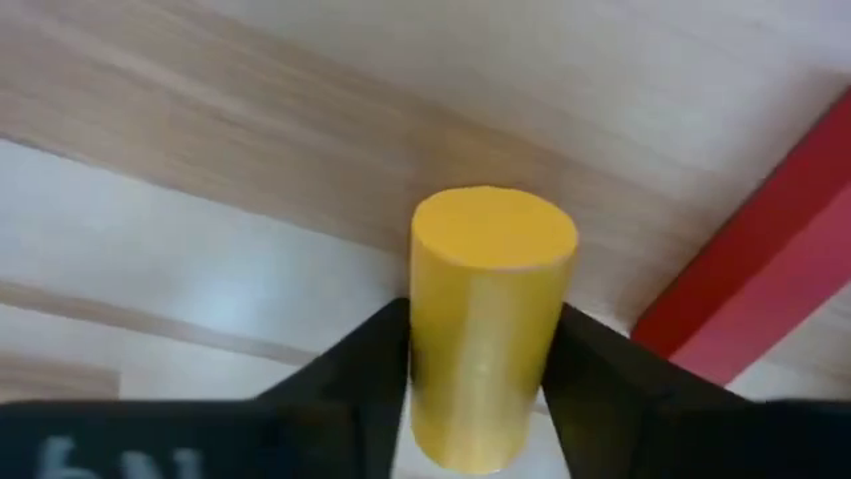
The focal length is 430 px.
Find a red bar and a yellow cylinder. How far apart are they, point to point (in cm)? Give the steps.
Red bar: at (769, 268), depth ≈ 8.9 cm
Yellow cylinder: at (495, 240), depth ≈ 7.3 cm
Gap across the image ≈ 6.0 cm
Depth gap = 8.9 - 7.3 = 1.6 cm
Total distance = √(gap across the image² + depth gap²) = √(6.0² + 1.6²) = 6.2 cm
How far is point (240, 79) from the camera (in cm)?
7.7
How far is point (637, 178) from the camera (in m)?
0.096
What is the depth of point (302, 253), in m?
0.096
